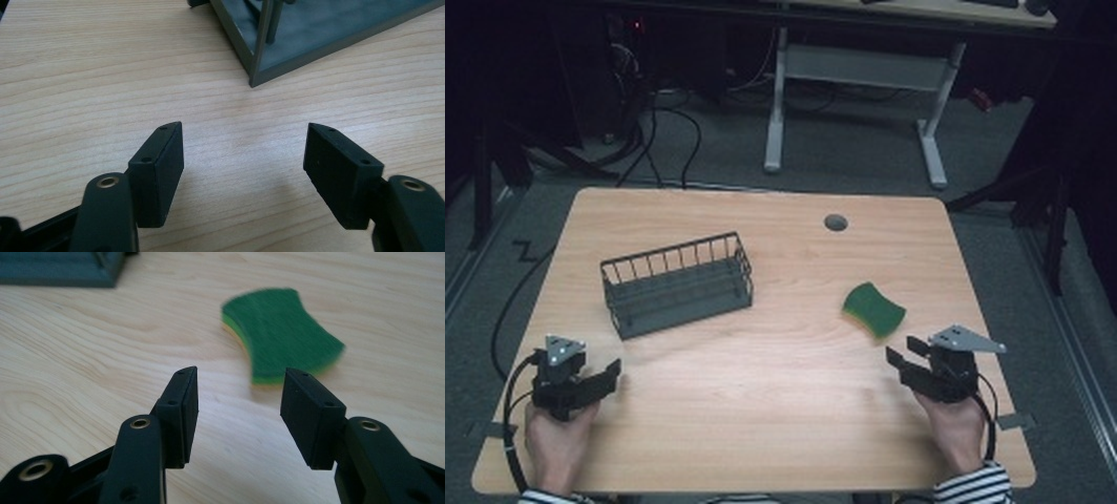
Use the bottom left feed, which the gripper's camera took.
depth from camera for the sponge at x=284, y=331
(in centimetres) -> 18.6 cm.
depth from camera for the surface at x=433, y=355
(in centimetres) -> 19.8 cm.
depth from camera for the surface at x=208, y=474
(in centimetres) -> 15.0 cm.
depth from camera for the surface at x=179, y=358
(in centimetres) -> 21.1 cm.
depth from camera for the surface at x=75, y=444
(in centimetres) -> 16.7 cm.
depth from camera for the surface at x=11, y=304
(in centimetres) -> 28.1 cm.
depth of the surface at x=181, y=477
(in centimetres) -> 15.0 cm.
